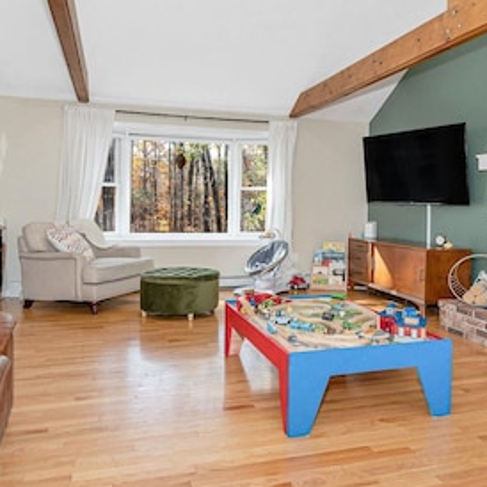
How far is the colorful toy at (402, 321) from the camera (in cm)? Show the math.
Opposite edges: (378, 321), (426, 321)
Real size ~ 25.5 cm
Size in pixels = 426 - 378 = 48 px
Focal length ~ 540 px
Depth = focal length * real size / size in pixels = 540 * 25.5 / 48 = 286.9 cm
